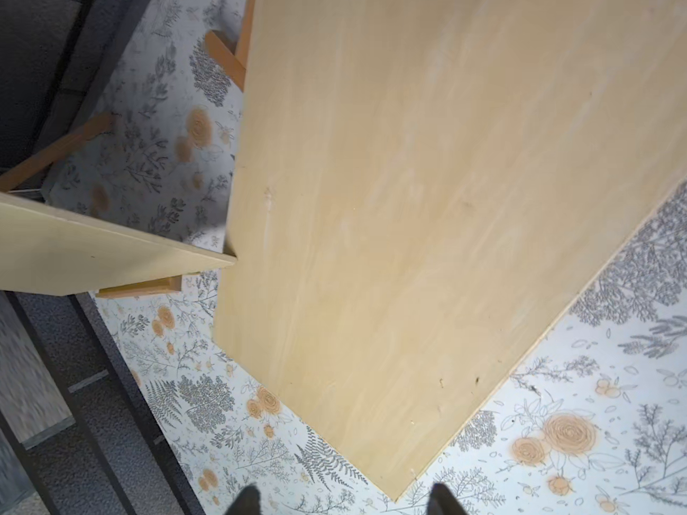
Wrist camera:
how much do i slide the jaws over and up or down so they're lined up on the board at (x=471, y=128)
Give it in centimeters. Use a full sentence.
=> Getting the TCP in line with the board at (x=471, y=128) takes 7.4 cm to the right and 8.0 cm up.
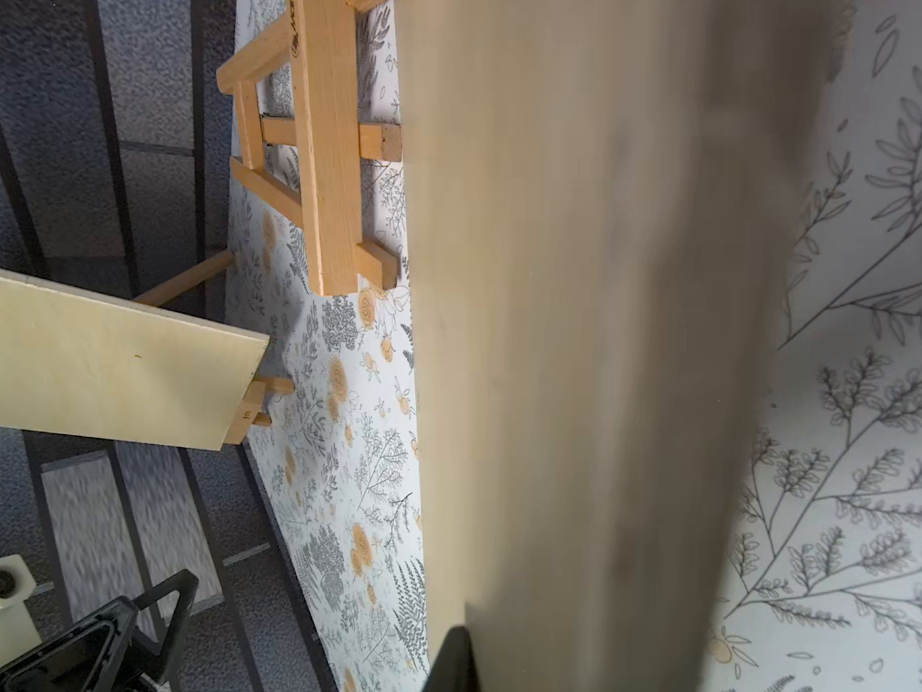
how much do i slide the jaws over and up or down so they're lined up on the wooden easel at (x=307, y=38)
Give it in centimeters. Use a full sentence.
=> Getting the TCP in line with the wooden easel at (x=307, y=38) takes 12.2 cm to the left and 14.1 cm up.
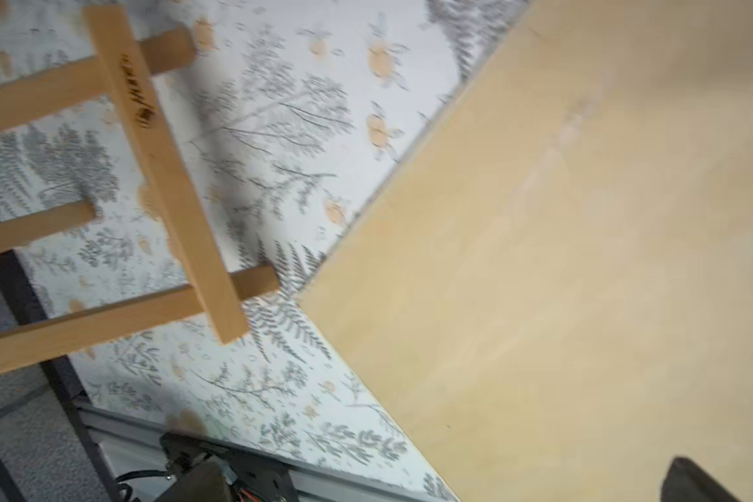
how much do i slide the jaws over and up or down so they're lined up on the board at (x=712, y=237)
Give it in centimeters. Use a full sentence.
=> Getting the TCP in line with the board at (x=712, y=237) takes 11.6 cm to the right and 0.1 cm up.
